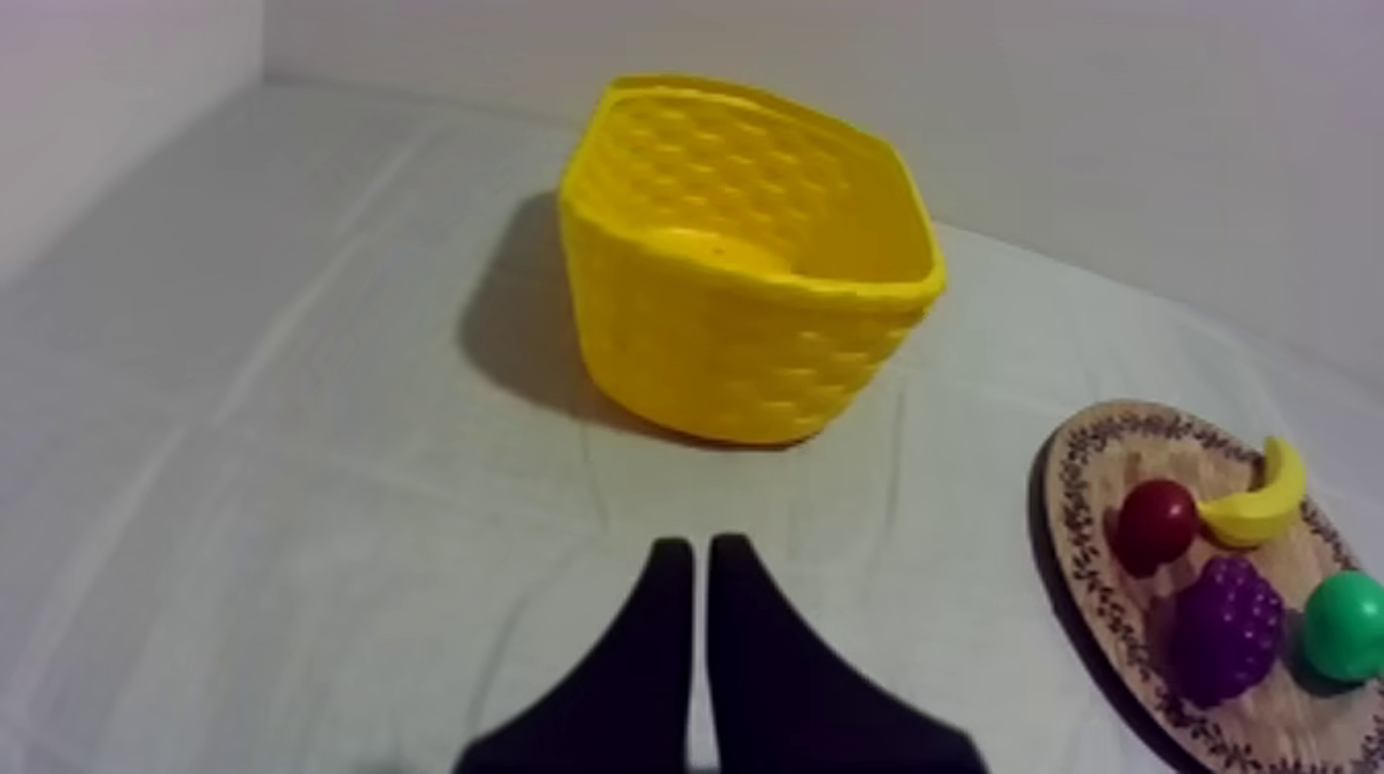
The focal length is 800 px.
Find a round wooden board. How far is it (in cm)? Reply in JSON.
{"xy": [1300, 727], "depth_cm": 32.9}
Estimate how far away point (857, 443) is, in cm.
44.5
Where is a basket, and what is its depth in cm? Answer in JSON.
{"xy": [752, 161], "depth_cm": 52.4}
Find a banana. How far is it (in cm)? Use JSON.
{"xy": [1247, 517], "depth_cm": 42.5}
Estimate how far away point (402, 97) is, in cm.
64.9
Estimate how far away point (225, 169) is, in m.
0.511
